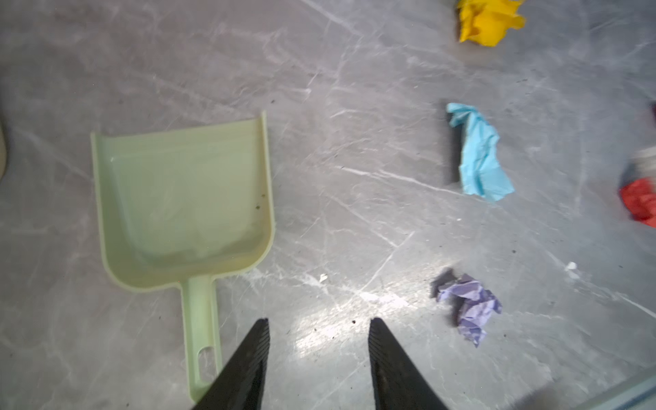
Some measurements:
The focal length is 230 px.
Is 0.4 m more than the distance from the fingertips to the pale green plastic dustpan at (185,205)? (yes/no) Yes.
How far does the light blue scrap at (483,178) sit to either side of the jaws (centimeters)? Right: 14.7 cm.
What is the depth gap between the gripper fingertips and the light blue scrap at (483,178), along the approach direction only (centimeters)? 12.5 cm.
